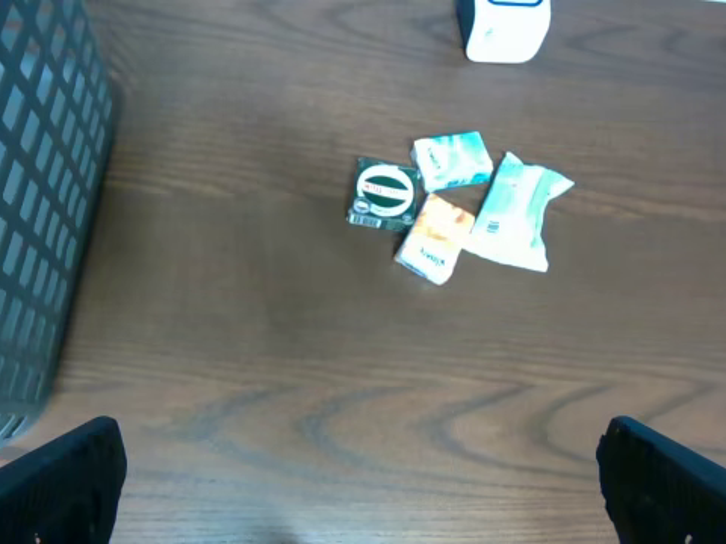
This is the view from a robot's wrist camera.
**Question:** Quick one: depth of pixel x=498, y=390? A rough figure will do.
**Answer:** Estimated at 45 cm.

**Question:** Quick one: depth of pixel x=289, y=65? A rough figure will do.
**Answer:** Estimated at 54 cm.

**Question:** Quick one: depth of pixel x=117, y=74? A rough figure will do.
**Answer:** Estimated at 51 cm.

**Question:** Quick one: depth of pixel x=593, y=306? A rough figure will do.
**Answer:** Estimated at 50 cm.

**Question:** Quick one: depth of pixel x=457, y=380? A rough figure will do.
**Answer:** Estimated at 45 cm.

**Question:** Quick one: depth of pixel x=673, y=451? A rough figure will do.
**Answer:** Estimated at 8 cm.

